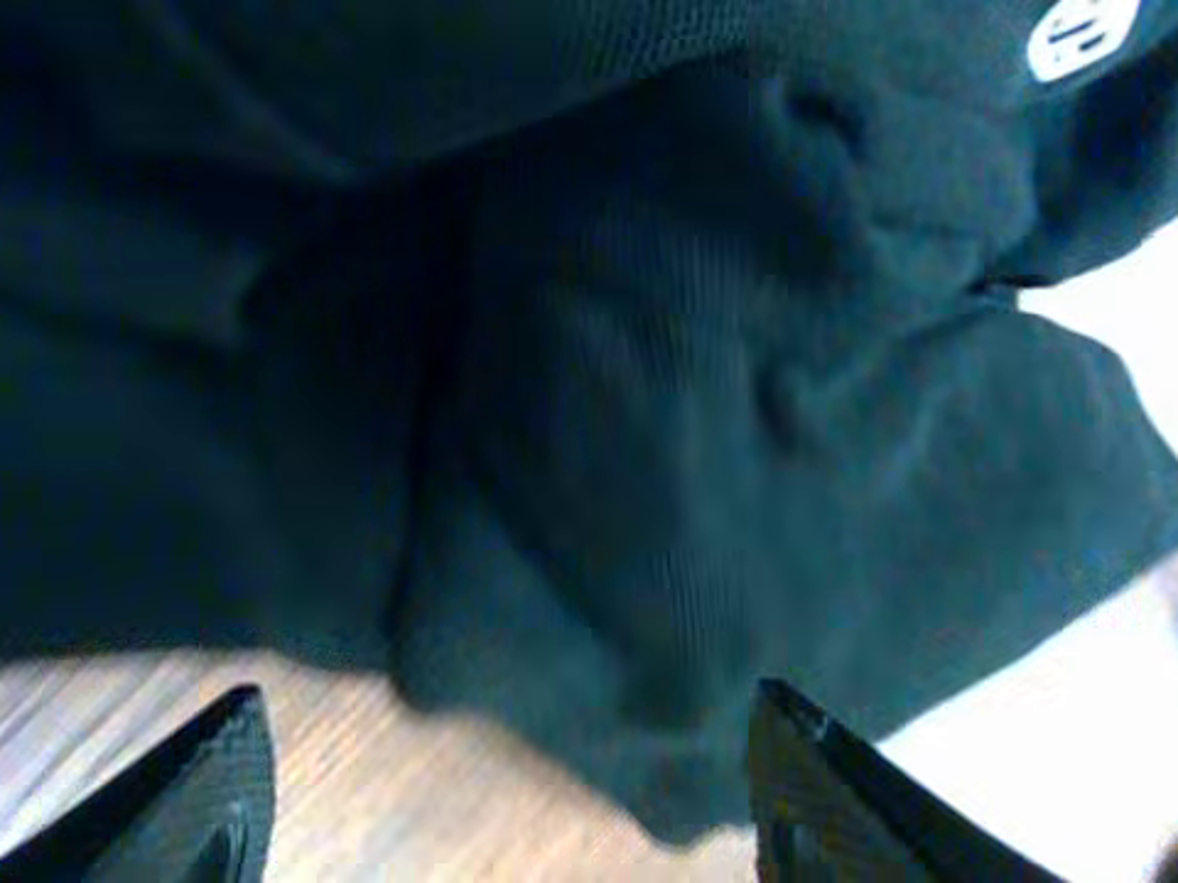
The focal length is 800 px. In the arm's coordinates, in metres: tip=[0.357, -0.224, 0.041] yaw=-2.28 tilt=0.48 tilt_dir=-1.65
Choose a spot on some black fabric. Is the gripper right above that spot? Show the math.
Black fabric: at (263, 405)
Going straight down, the gripper lands at: (440, 638)
Offset right in the picture ≈ -0.022 m
Offset up in the picture ≈ 0.035 m
Picture right, in the arm's axes = (cos(yaw), sin(yaw)) = (cos(-2.28), sin(-2.28)) = (-0.651, -0.759)
Picture up, in the arm's axes = (-sin(yaw), cos(yaw)) = (0.759, -0.651)
Move = offset right × picture right + offset up × picture up = -0.022 × (-0.651, -0.759) + 0.035 × (0.759, -0.651) = (0.041, -0.006) m
New position = tip + move = (0.357, -0.224) + (0.041, -0.006) = (0.398, -0.230) m
Distance to move = √(0.041² + (-0.006)²) = 0.041 m
Lined up (within 0.02 m)? 0.041 ≥ 0.02, so no
